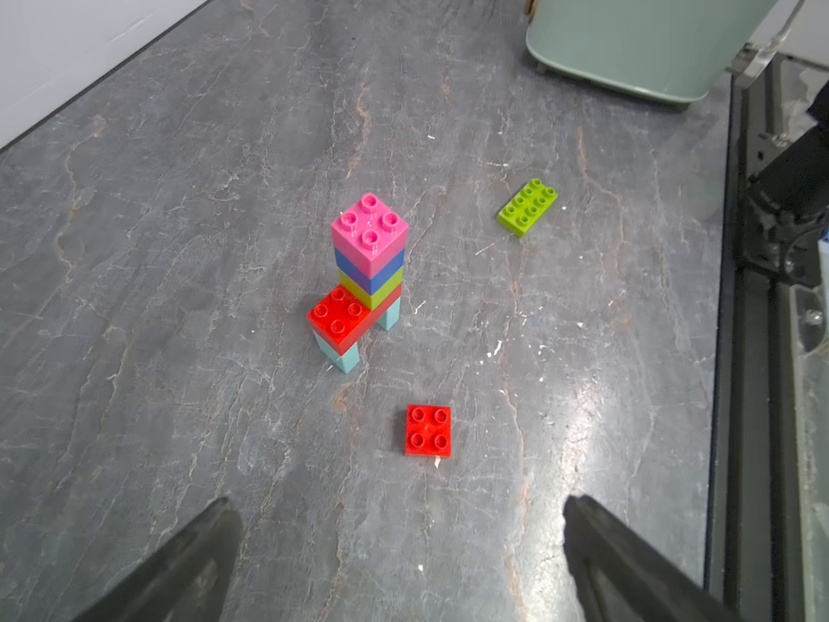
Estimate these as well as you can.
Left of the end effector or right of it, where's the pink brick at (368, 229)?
Going by the photo, left.
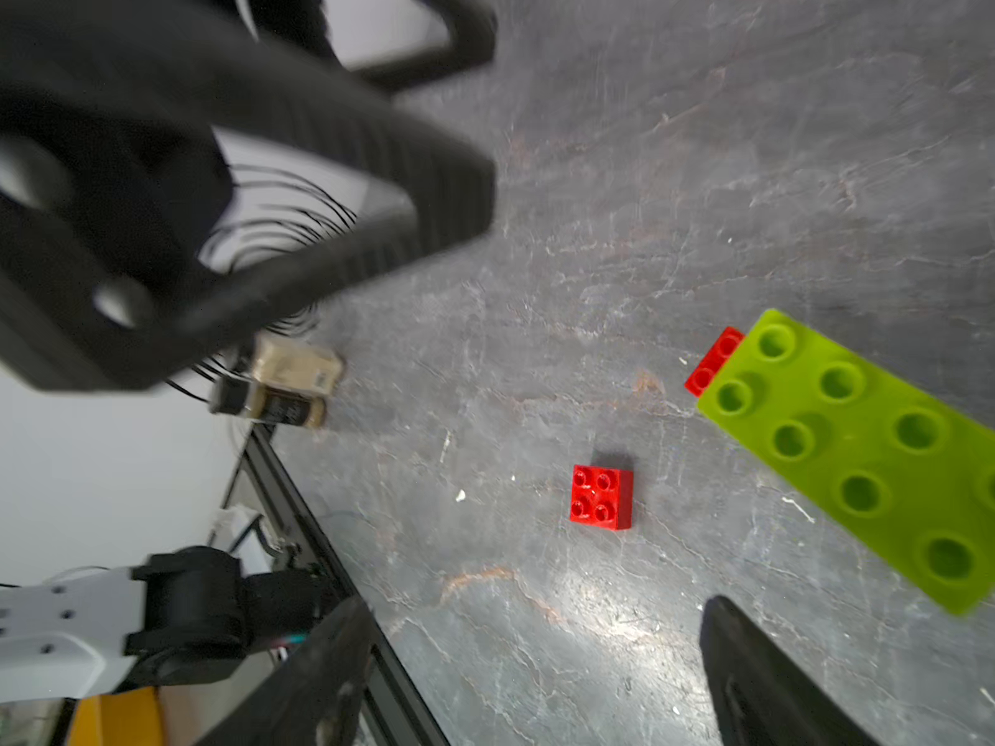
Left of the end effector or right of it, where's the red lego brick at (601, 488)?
Going by the photo, right.
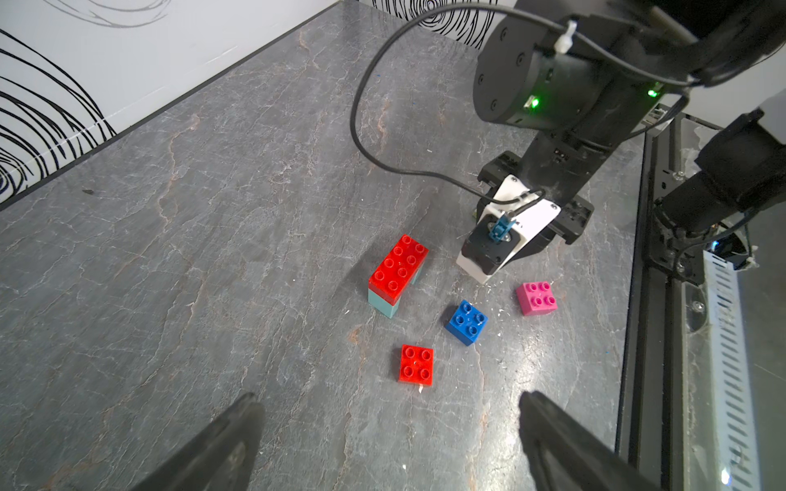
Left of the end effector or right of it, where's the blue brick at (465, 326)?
Going by the photo, right.
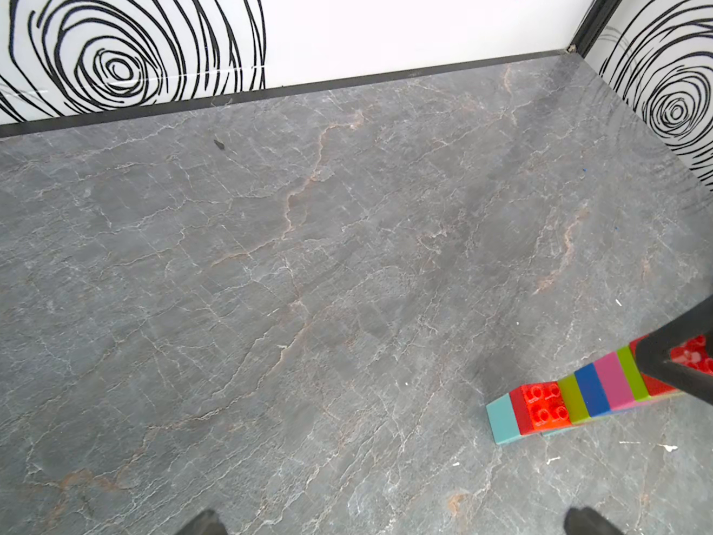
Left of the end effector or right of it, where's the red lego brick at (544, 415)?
Going by the photo, right.
